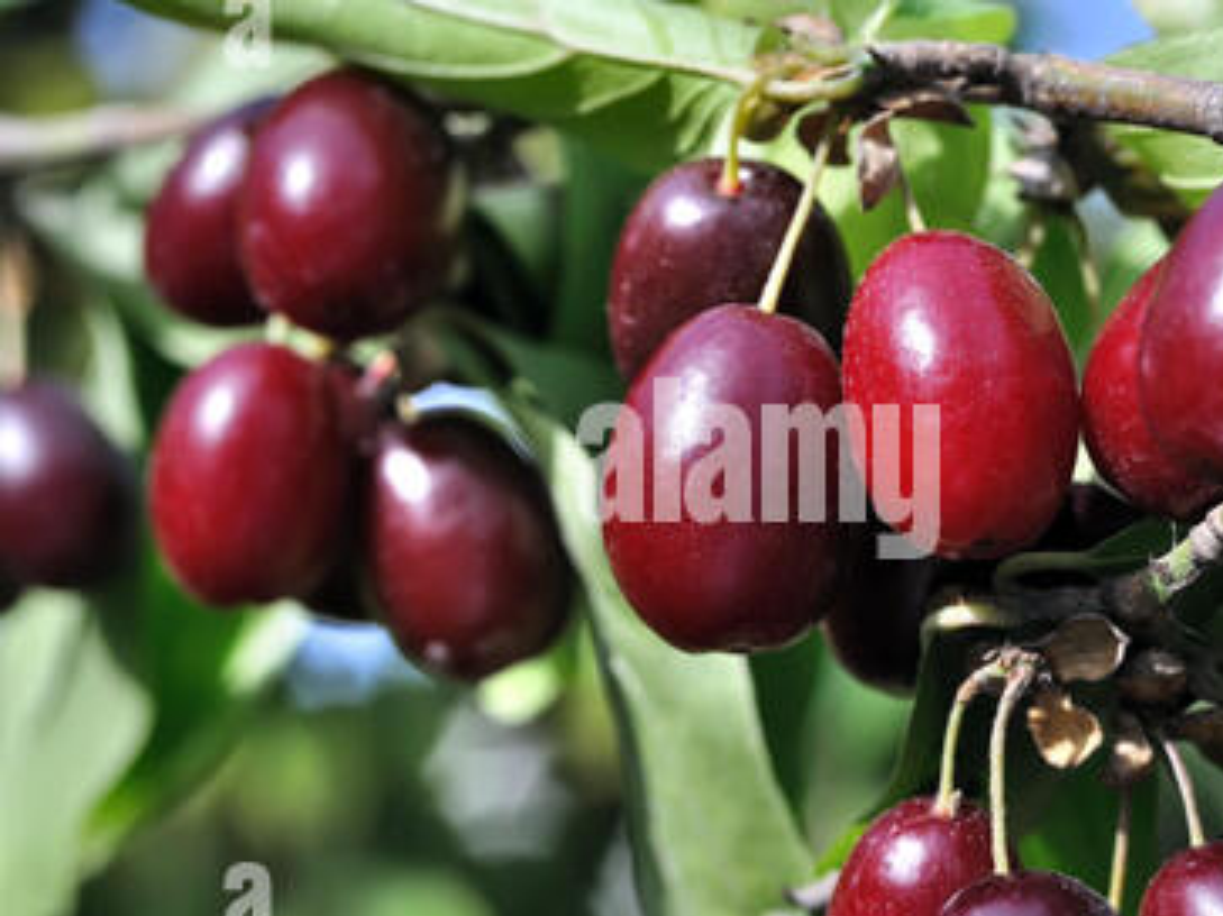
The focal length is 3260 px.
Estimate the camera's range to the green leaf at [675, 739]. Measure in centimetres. 24.5 centimetres.
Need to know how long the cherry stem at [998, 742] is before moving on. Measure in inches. 0.5 inches.
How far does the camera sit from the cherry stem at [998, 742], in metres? 0.197 metres.
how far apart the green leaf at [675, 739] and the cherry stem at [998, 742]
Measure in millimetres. 52 millimetres.
